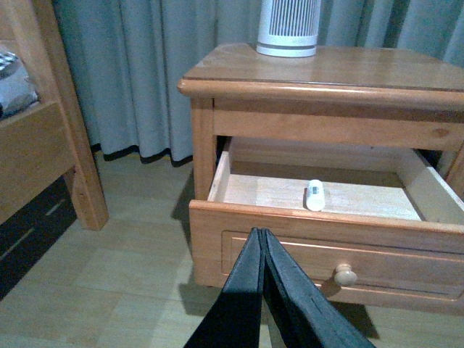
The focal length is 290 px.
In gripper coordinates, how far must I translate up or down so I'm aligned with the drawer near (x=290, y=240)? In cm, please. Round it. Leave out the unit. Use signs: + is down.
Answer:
+16
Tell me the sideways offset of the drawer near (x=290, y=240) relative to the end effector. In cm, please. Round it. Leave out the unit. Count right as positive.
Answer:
+6
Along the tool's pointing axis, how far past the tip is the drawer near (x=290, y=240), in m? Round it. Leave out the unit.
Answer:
0.18
